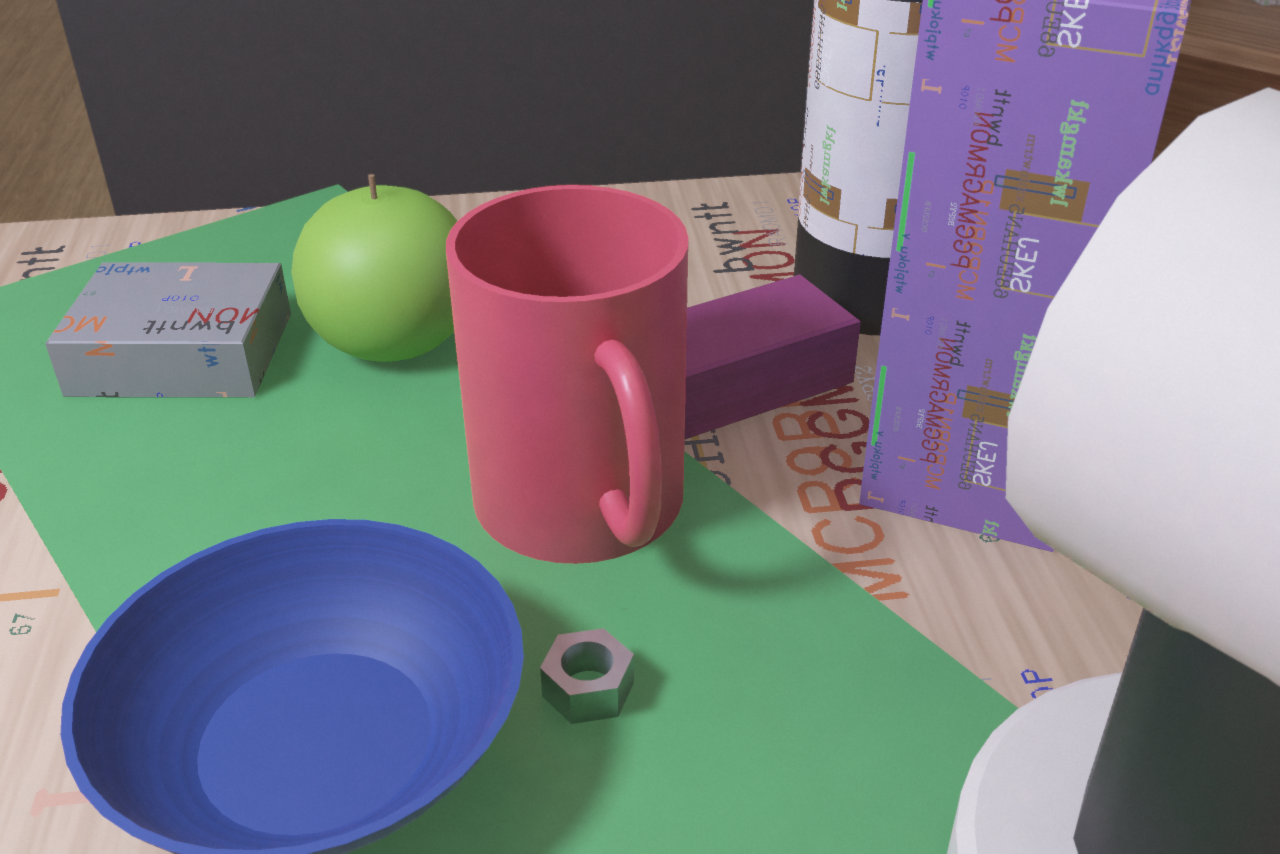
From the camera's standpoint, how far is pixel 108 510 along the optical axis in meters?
0.482

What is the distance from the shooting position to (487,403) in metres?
0.428

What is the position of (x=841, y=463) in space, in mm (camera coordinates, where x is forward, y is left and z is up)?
(504, -79, -14)

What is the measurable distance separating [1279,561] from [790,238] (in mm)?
455

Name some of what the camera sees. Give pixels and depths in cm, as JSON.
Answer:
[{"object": "bowl", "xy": [293, 690], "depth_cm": 40.5}, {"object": "box", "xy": [171, 330], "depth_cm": 53.0}]

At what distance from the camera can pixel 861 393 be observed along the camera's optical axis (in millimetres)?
542

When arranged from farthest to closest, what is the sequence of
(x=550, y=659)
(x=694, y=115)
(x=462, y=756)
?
(x=694, y=115), (x=550, y=659), (x=462, y=756)

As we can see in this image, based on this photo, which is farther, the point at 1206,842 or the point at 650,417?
the point at 650,417

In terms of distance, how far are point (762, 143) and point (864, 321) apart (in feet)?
1.353

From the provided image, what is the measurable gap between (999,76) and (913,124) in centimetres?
3.0

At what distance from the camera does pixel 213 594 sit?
1.347ft

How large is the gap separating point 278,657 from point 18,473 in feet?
0.531

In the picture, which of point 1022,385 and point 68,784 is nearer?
point 1022,385

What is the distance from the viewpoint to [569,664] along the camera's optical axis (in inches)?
16.16

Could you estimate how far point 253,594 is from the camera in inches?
16.40

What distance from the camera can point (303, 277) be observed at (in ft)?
1.725

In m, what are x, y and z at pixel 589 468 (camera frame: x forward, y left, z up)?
(0.432, 0.017, -0.014)

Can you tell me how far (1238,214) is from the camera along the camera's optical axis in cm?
22.4
